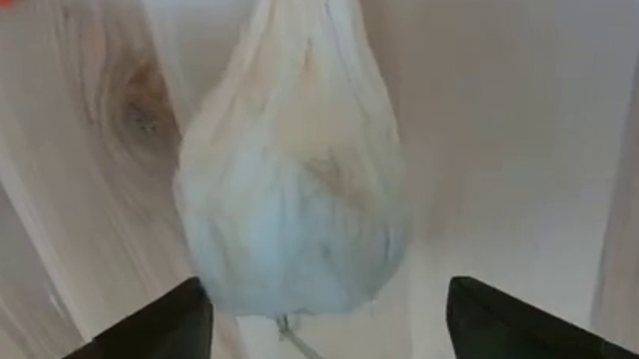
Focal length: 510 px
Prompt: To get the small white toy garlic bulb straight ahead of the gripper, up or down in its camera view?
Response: Up

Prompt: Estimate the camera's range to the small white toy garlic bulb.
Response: About 8.3 cm

